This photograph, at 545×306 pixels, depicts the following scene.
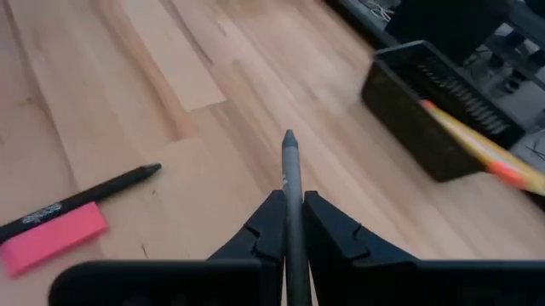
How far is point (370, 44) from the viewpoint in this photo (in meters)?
0.400

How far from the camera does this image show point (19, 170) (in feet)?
0.583

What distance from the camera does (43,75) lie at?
22.2 cm

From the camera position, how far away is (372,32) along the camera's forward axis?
1.286 feet

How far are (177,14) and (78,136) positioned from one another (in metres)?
0.191

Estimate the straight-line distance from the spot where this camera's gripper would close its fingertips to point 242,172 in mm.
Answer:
120

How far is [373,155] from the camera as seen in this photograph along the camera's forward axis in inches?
10.90

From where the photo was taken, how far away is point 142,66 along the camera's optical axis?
0.257 meters

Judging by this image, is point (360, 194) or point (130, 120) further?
point (360, 194)

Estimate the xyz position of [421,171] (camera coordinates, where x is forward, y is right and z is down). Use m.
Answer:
(0.285, 0.157, 0.016)

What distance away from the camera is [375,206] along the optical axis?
243 mm

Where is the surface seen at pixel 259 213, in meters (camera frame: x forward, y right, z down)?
(0.084, -0.003, 0.018)

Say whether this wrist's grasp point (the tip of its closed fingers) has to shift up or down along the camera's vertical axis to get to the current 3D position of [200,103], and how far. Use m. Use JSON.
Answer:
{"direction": "up", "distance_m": 0.066}

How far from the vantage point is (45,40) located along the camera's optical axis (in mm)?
242

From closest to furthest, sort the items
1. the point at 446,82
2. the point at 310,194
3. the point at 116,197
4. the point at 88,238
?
the point at 310,194 → the point at 88,238 → the point at 116,197 → the point at 446,82

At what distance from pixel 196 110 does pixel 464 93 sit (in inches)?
11.69

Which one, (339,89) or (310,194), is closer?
(310,194)

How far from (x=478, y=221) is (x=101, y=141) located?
345mm

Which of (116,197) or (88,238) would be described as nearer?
(88,238)

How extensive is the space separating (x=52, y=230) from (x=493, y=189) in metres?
0.398

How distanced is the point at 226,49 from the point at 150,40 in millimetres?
77

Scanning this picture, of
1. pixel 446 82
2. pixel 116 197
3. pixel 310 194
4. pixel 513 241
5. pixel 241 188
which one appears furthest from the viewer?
pixel 446 82

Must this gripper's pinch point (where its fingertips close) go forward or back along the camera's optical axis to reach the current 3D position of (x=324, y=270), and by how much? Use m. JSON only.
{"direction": "back", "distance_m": 0.031}

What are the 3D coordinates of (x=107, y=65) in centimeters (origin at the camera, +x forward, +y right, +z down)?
(24.6, -14.6, -8.2)

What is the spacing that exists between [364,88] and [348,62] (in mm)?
73

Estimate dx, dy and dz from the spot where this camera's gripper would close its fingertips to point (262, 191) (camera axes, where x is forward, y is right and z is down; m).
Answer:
(0.110, -0.017, 0.010)

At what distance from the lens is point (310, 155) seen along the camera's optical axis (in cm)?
25.4
